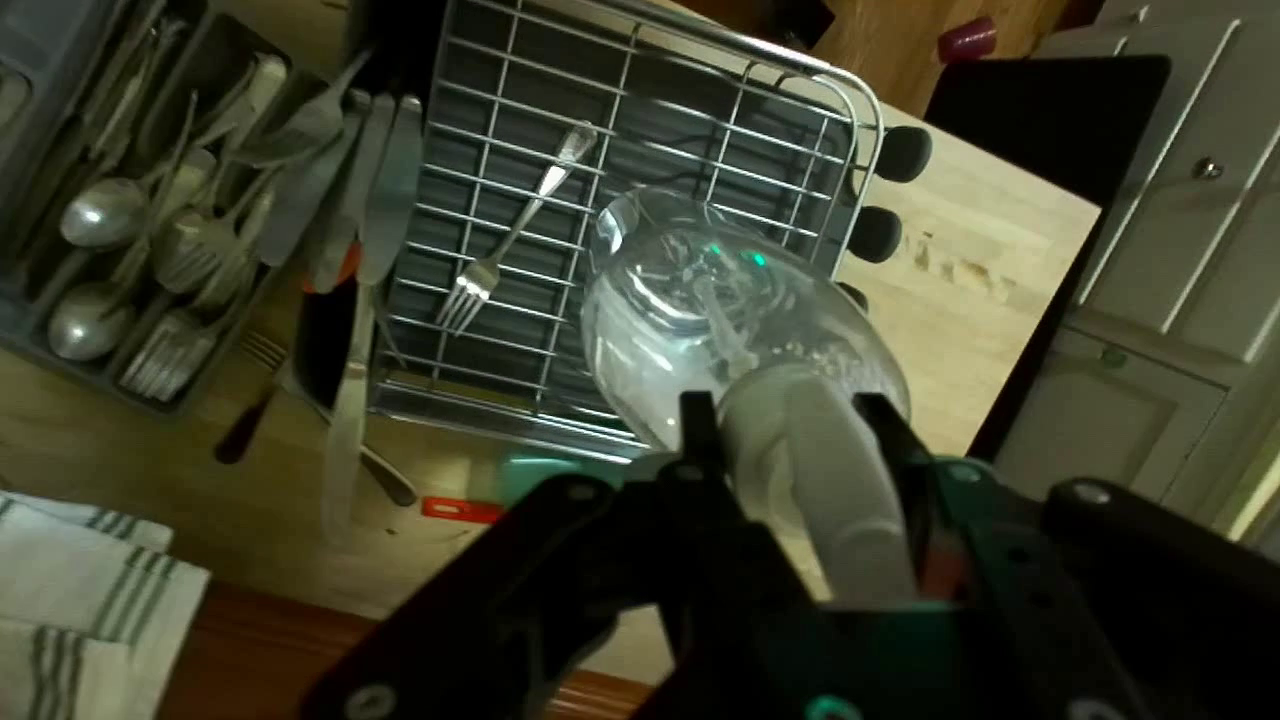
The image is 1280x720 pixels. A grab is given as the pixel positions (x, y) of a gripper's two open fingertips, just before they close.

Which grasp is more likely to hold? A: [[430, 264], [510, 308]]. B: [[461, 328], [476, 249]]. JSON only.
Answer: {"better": "A", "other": "slips"}

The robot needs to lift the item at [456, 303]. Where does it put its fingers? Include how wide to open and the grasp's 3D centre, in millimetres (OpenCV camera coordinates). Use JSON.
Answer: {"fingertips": [[442, 272], [494, 304]], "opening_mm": 47, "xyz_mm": [-138, -57, 573]}

